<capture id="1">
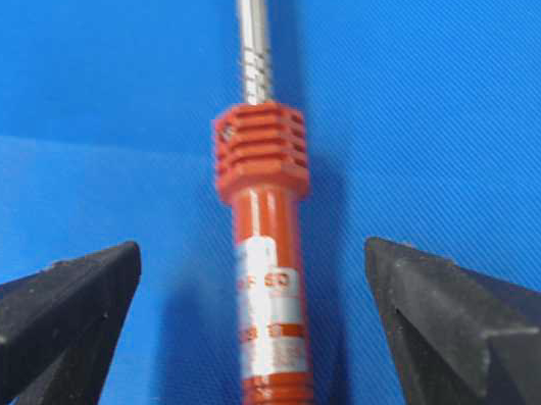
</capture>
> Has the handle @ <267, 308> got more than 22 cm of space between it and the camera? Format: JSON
{"value": false}
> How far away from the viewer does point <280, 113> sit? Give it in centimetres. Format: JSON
{"value_cm": 16.3}
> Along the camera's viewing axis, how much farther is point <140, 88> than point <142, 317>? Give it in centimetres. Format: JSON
{"value_cm": 3.3}
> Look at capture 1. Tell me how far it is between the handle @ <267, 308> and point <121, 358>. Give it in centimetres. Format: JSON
{"value_cm": 5.1}
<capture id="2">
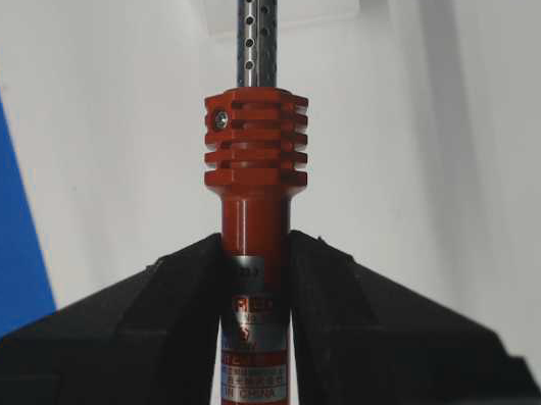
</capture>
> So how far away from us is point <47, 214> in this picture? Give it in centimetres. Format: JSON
{"value_cm": 26.4}
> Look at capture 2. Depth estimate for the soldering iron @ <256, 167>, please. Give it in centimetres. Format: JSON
{"value_cm": 15.0}
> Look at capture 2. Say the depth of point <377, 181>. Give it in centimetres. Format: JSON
{"value_cm": 26.4}
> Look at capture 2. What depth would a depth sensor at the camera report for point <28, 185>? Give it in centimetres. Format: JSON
{"value_cm": 26.1}
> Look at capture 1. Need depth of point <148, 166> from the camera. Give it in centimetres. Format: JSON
{"value_cm": 19.7}
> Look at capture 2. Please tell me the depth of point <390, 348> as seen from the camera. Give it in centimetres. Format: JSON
{"value_cm": 8.2}
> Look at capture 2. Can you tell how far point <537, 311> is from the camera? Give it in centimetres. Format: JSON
{"value_cm": 27.5}
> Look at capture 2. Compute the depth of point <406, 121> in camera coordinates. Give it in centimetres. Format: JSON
{"value_cm": 26.1}
